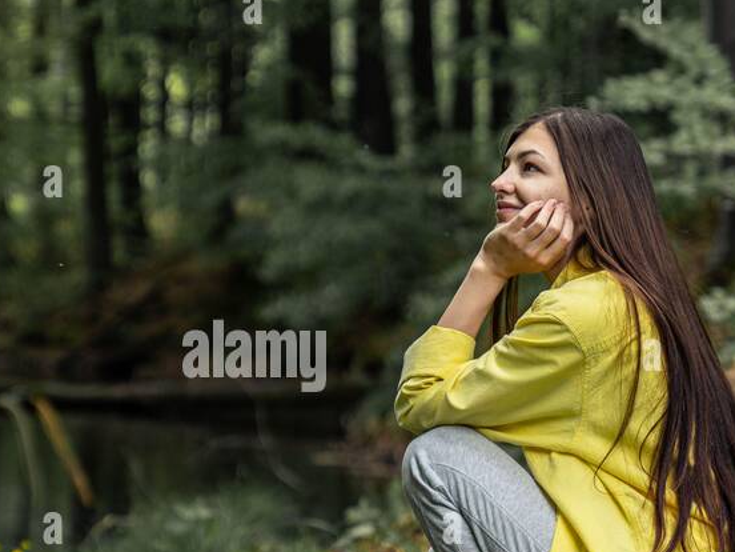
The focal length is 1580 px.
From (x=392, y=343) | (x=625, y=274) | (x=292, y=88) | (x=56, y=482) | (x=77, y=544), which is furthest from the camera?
(x=292, y=88)

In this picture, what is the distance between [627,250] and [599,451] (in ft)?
1.21

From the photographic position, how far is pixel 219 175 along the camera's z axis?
19.6 m

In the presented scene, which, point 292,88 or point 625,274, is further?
point 292,88

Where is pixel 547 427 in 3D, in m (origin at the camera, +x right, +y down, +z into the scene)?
(0.33, 0.28, 2.90)

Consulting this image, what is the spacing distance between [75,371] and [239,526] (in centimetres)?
1185

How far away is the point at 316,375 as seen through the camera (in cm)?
1535

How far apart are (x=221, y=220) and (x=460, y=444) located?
56.8 feet

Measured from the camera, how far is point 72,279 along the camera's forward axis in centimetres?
2158

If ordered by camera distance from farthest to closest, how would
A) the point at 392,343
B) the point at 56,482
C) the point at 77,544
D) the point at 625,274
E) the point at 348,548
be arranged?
1. the point at 392,343
2. the point at 56,482
3. the point at 77,544
4. the point at 348,548
5. the point at 625,274

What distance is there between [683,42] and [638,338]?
6707mm

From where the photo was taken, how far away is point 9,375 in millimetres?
19111

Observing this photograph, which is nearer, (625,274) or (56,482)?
(625,274)

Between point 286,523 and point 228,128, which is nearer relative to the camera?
point 286,523

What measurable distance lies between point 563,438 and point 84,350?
1719 cm

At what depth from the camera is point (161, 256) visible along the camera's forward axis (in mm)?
22028

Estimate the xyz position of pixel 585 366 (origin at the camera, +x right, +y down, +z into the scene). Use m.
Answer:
(0.39, 0.16, 2.84)

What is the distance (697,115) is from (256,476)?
163 inches

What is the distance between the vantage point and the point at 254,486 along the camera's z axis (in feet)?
33.1

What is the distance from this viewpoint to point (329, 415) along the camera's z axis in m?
15.3

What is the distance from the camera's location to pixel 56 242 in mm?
22797

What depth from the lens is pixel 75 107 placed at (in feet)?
75.8

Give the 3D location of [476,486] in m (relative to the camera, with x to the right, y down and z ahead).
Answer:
(0.20, 0.38, 2.86)
